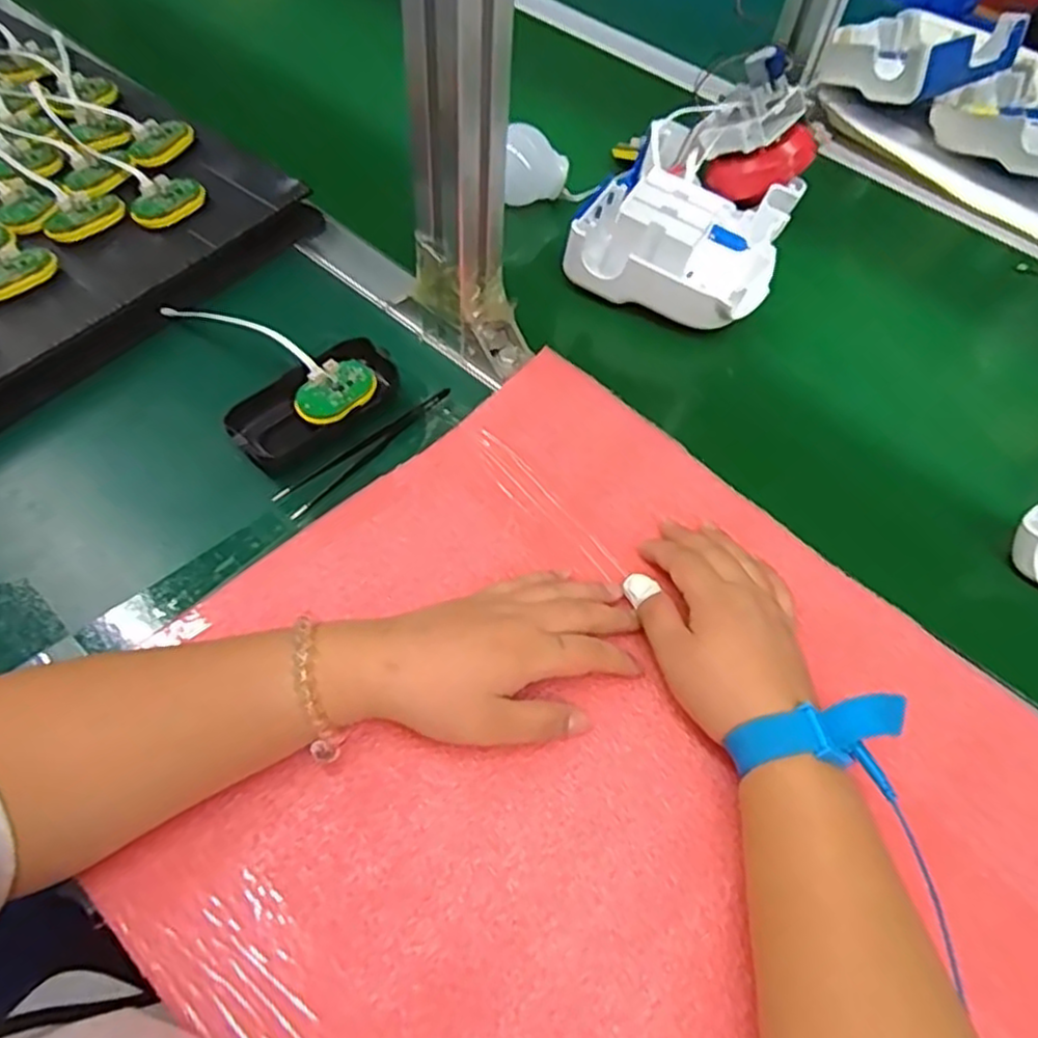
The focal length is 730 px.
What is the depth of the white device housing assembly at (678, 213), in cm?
56.0
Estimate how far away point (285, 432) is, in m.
0.461
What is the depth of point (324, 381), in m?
0.482
